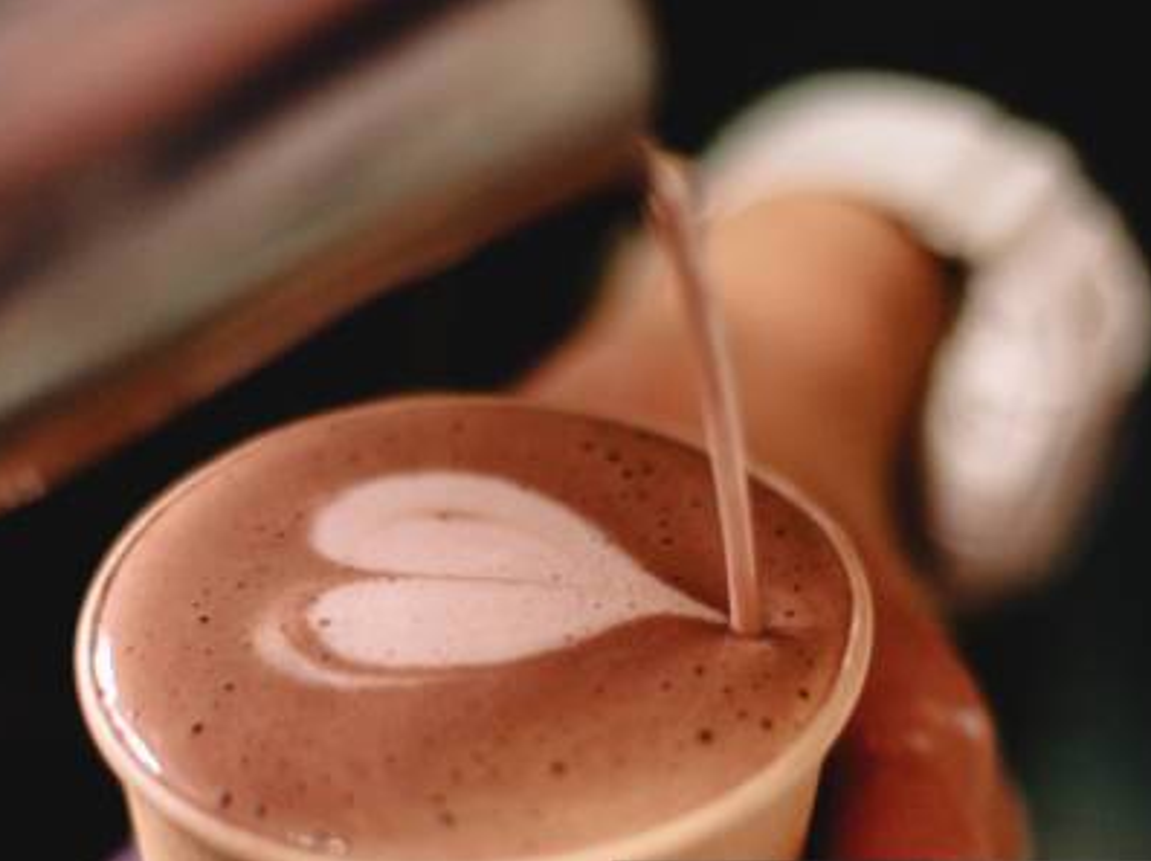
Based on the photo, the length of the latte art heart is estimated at 5.1 centimetres.
